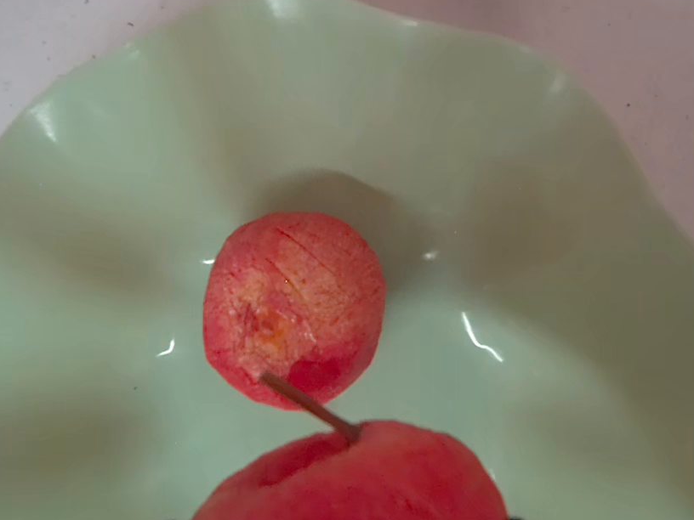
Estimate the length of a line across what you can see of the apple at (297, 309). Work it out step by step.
Actual size ≈ 5.0 cm
Endpoints: (206, 294), (382, 324)
Size in the image = √((382 - 206)² + (324 - 294)²) = 179 px
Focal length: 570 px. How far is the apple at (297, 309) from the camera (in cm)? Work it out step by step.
Distance = focal length × actual size / size in the image = 570 × 5.0 / 179 = 15.9 cm
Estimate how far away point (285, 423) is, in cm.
19.6
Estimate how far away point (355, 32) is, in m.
0.156
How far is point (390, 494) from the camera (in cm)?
7.3
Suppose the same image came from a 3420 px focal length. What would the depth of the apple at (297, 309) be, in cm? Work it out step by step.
Distance = focal length × actual size / size in the image = 3420 × 5.0 / 179 = 95.5 cm
